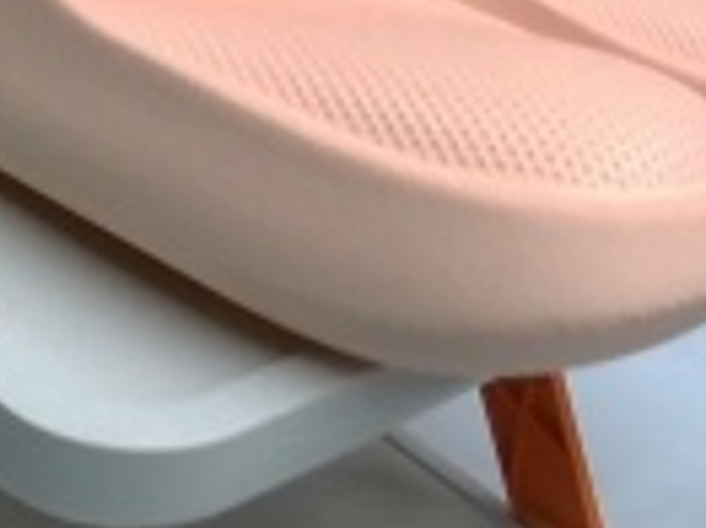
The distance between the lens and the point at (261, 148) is fifteen centimetres.
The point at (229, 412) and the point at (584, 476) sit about twenty-five centimetres from each other.
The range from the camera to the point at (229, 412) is fifteen centimetres.
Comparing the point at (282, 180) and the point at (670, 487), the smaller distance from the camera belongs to the point at (282, 180).
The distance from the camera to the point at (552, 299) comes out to fourteen centimetres.
